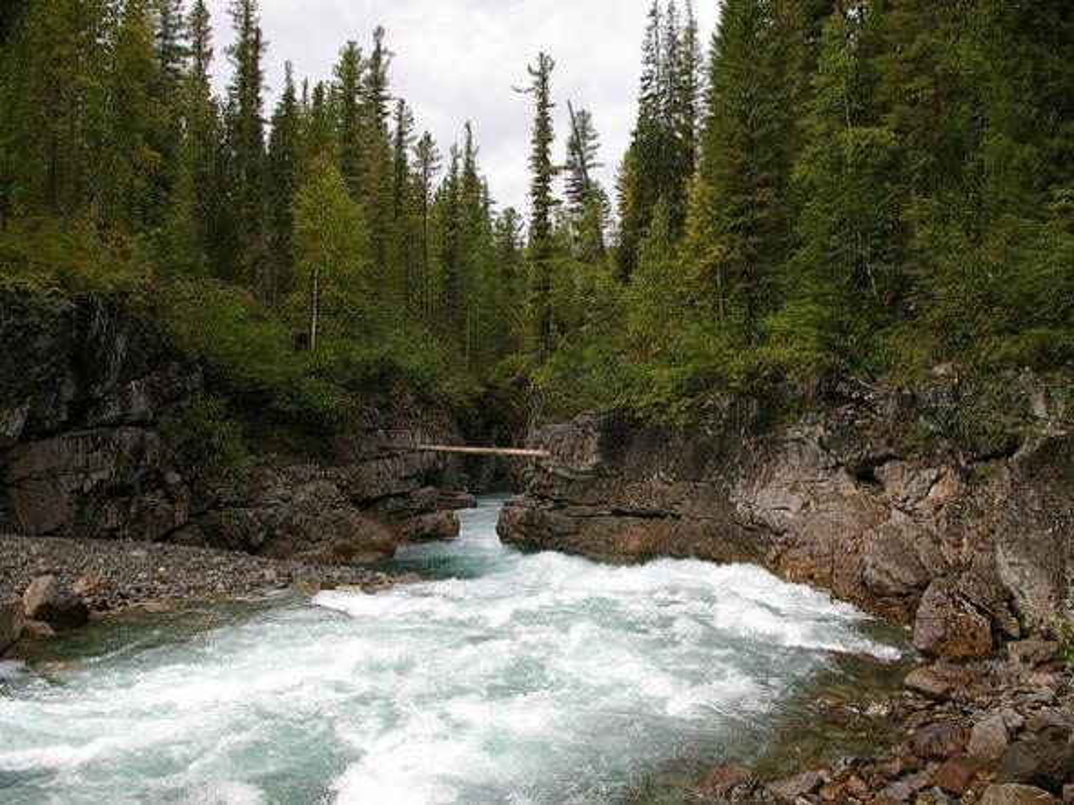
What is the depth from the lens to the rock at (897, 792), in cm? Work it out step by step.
Opposite edges: (877, 793), (913, 793)
Physical size across the line of sight ≈ 38.0 cm
Apparent size = 913 - 877 = 36 px
Focal length ≈ 700 px
Distance = focal length * physical size / apparent size = 700 * 38.0 / 36 = 738.9 cm
